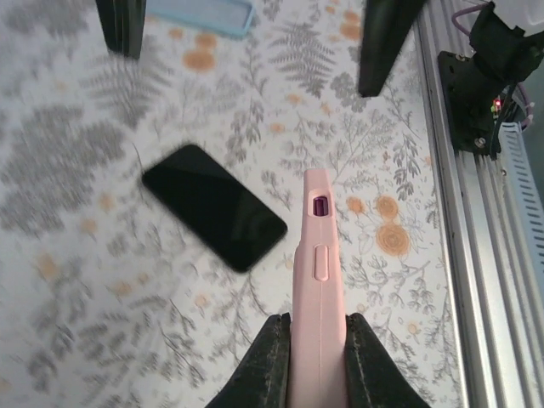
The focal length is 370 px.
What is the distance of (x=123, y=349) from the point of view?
0.306m

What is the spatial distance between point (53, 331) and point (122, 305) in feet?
0.170

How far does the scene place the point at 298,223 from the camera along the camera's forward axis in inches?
15.19

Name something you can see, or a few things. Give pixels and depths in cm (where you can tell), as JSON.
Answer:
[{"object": "pink phone case", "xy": [318, 281], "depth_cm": 9.3}, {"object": "light-blue case", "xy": [198, 12]}]

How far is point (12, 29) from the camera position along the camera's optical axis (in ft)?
1.500

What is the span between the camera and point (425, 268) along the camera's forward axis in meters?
0.380

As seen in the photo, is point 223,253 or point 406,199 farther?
point 406,199

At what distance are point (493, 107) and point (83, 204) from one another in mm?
551

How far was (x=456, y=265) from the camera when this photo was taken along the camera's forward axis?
38.8 cm

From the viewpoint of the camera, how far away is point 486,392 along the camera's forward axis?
324 mm

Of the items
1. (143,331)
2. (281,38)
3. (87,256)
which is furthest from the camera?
(281,38)

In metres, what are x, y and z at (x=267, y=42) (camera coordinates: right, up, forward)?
(-0.006, 0.228, 0.521)

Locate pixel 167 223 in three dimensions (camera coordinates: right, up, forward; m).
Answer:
(-0.100, -0.018, 0.365)

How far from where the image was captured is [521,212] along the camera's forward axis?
1.428 ft

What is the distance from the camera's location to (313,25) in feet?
1.833

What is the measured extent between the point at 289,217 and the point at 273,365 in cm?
32.3

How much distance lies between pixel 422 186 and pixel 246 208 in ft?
0.719

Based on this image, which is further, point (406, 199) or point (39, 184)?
point (406, 199)
